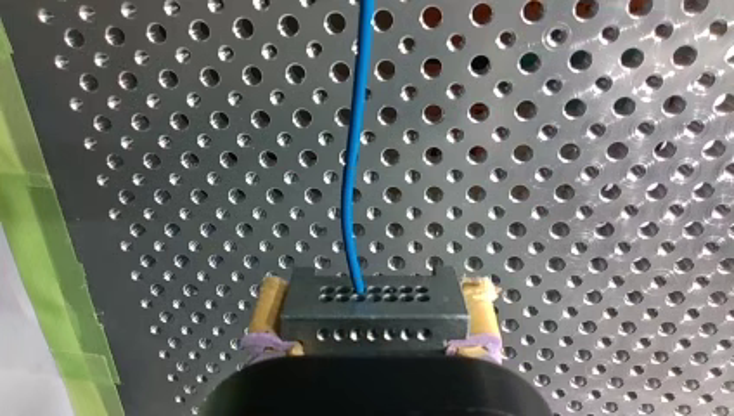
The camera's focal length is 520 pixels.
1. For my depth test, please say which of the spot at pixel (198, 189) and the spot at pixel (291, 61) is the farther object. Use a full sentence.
Between the spot at pixel (198, 189) and the spot at pixel (291, 61), the more distant from the lens is the spot at pixel (198, 189).
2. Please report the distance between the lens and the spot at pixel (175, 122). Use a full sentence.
The spot at pixel (175, 122) lies at roughly 0.251 metres from the camera.
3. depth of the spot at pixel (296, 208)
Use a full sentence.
The depth of the spot at pixel (296, 208) is 0.269 metres.
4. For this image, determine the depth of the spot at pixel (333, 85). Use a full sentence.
Relative to the camera, the spot at pixel (333, 85) sits at a depth of 0.231 metres.
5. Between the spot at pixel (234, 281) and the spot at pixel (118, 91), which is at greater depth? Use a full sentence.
Between the spot at pixel (234, 281) and the spot at pixel (118, 91), the object deeper in the scene is the spot at pixel (234, 281).
